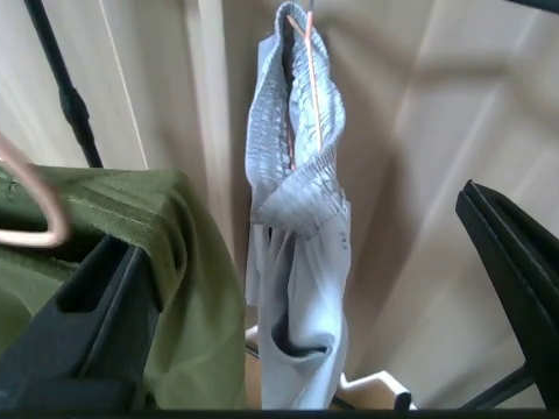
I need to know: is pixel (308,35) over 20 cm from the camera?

Yes.

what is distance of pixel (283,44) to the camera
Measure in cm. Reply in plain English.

Measured from the camera, pixel (283,44) is 39.9 cm away.

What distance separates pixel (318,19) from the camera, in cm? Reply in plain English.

From the lens, pixel (318,19) is about 47.2 cm away.

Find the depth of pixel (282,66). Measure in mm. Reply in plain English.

Measured from the camera, pixel (282,66) is 407 mm away.

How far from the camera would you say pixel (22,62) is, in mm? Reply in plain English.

Pixel (22,62) lies at roughly 769 mm from the camera.

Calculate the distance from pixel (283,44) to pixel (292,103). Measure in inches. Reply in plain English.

A straight line from pixel (283,44) to pixel (292,103) would be 2.4 in long.

